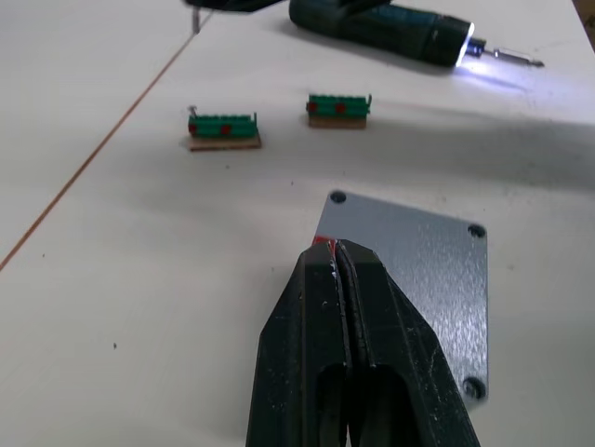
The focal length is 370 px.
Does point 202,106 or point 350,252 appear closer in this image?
point 350,252

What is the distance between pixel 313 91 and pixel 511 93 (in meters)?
0.17

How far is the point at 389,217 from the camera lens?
148 millimetres

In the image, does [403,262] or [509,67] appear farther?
[509,67]

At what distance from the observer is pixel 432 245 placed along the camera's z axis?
14.3cm

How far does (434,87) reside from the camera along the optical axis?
0.31 m

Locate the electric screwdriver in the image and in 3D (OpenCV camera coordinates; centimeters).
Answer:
(390, 22), at (8.1, -17.6, 32.0)

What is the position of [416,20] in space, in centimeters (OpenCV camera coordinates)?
(10.2, -17.4, 31.3)

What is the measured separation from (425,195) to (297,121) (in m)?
0.11

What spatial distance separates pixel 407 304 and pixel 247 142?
0.21 meters

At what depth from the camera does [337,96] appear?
27.4cm

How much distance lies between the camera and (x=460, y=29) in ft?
1.01

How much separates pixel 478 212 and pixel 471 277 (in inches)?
4.49

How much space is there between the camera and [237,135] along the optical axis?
258 mm

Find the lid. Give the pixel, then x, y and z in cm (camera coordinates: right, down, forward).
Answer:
(409, 280), at (4.0, 2.1, 13.3)

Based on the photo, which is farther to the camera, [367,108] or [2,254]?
[367,108]

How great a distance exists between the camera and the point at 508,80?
0.33 metres

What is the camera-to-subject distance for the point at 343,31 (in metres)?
0.34

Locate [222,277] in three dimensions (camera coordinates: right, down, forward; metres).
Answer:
(-0.042, 0.030, 0.200)
